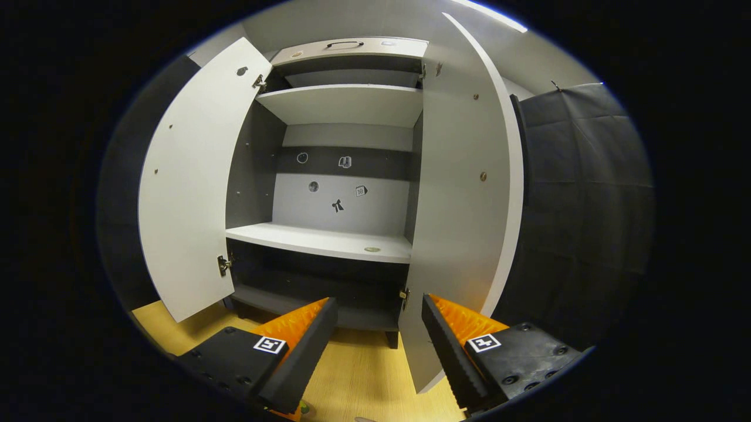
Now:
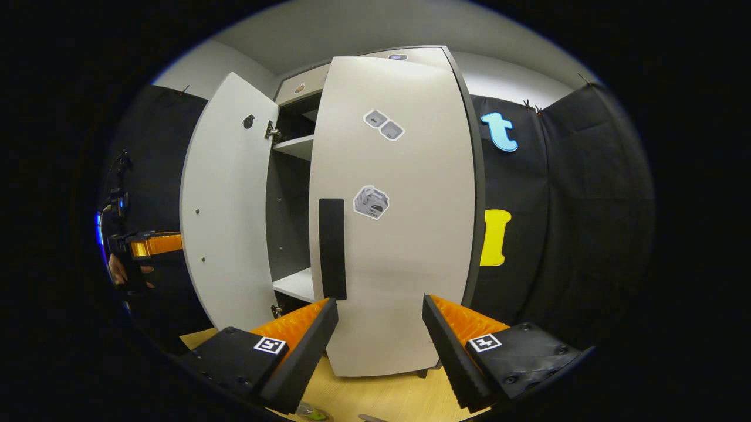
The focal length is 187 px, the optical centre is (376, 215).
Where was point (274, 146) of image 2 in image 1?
[258, 95]
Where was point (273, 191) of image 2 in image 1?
[244, 135]
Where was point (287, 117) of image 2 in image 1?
[274, 77]
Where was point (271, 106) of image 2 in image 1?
[266, 65]
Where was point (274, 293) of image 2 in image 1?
[226, 240]
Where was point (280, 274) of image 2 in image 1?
[234, 221]
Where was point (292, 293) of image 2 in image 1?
[246, 239]
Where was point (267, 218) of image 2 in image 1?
[233, 159]
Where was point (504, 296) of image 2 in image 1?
hidden
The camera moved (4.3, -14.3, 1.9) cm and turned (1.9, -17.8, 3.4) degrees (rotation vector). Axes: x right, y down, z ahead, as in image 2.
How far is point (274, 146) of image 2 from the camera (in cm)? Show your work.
Match in image 1: (258, 95)
Lens distortion: too large to triangulate
Depth ≈ 44.1 cm
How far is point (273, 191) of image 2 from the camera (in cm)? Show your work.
Match in image 1: (244, 135)
Lens distortion: too large to triangulate
Depth ≈ 46.7 cm
